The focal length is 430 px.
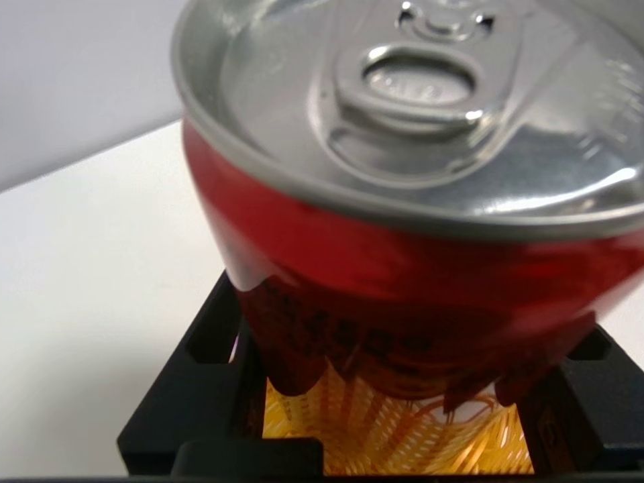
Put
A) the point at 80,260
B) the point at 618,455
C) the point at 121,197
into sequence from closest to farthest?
the point at 618,455
the point at 80,260
the point at 121,197

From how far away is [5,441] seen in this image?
0.201 meters

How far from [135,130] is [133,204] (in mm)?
61

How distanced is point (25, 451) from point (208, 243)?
0.131 metres

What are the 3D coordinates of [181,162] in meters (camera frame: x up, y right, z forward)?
(0.055, -0.096, 0.303)

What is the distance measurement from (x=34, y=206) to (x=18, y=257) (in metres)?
0.038

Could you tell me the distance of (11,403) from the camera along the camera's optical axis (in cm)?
21.1

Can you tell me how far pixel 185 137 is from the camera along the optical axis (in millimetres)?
310

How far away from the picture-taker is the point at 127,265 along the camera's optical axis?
0.256 m

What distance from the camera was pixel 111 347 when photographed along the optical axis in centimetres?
22.7

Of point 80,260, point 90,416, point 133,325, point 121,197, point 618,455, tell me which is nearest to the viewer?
point 618,455

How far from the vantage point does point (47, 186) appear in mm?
290

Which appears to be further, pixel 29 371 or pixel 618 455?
pixel 29 371

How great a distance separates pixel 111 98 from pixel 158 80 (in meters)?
0.032

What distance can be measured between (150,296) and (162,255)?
27 mm

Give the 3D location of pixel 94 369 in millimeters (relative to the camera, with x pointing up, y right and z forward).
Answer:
(-64, -113, 220)

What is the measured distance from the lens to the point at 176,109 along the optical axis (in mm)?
315

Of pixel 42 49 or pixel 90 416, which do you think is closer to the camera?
pixel 90 416

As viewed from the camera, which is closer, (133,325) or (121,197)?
(133,325)

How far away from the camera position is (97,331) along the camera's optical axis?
232 mm

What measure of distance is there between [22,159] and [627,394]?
0.327m

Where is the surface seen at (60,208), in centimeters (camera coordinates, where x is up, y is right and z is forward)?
(2.0, -16.5, 28.0)

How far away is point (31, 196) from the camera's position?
11.24 inches
